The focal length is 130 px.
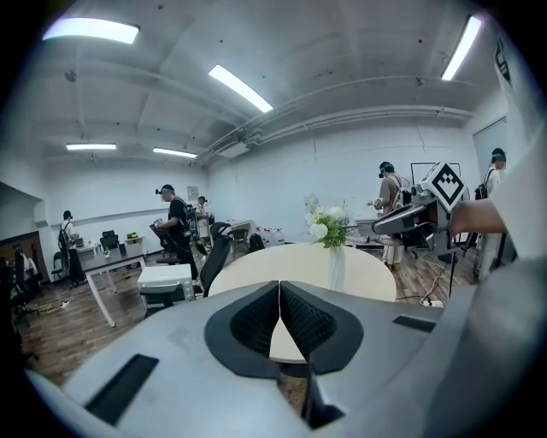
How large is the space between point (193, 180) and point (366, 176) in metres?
5.16

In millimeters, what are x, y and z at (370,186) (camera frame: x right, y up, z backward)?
(1892, 633, -2164)

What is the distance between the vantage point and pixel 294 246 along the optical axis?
1123 millimetres

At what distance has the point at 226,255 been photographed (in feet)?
2.74

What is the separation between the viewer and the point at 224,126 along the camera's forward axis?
108.89 inches

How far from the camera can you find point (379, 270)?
0.52 m

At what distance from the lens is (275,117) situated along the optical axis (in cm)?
244.9

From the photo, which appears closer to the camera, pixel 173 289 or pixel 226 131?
pixel 173 289

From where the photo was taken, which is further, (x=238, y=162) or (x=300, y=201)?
(x=238, y=162)

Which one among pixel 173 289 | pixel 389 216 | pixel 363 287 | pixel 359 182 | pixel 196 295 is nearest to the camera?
pixel 389 216

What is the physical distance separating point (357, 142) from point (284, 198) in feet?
6.80

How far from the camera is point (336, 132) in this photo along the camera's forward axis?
235.0 cm

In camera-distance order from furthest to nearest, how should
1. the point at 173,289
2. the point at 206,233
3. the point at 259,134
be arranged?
the point at 206,233 → the point at 259,134 → the point at 173,289

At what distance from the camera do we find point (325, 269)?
27.01 inches

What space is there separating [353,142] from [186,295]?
348.6 cm

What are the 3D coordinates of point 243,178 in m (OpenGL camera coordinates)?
(-0.949, 1.201, -3.736)

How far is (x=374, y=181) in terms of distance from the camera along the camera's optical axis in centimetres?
211.4

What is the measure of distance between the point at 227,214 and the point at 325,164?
3320 millimetres

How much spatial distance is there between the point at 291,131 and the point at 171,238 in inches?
116.47

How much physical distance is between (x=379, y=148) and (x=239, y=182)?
3.68 metres

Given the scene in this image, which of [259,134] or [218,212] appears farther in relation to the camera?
[218,212]

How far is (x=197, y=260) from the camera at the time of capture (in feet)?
9.27

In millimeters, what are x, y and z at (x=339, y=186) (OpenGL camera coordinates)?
(1351, 647, -2469)
